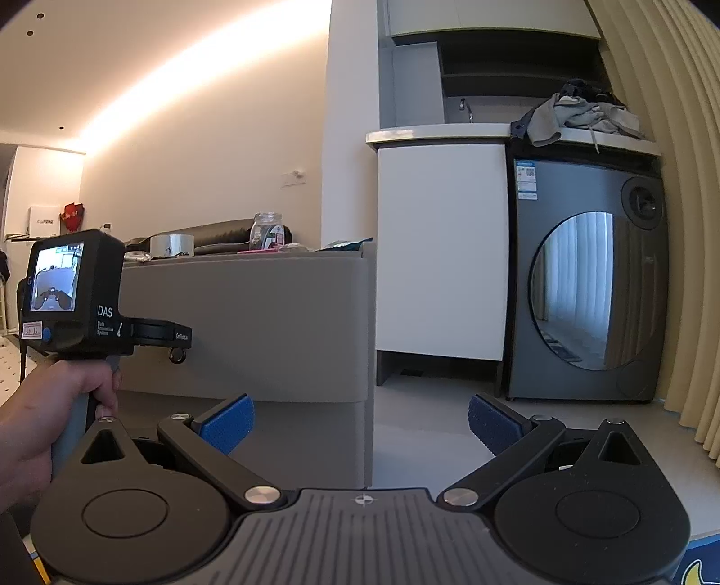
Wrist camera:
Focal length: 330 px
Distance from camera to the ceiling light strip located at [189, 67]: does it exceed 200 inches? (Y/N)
N
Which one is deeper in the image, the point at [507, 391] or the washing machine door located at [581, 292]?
The point at [507, 391] is further.
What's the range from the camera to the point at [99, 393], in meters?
The depth is 0.186 meters.
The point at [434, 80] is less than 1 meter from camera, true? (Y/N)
N
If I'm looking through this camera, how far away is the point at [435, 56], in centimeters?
It's about 126.3 centimeters away.
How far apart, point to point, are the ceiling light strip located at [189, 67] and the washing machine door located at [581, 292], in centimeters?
I get 329.0 centimeters.
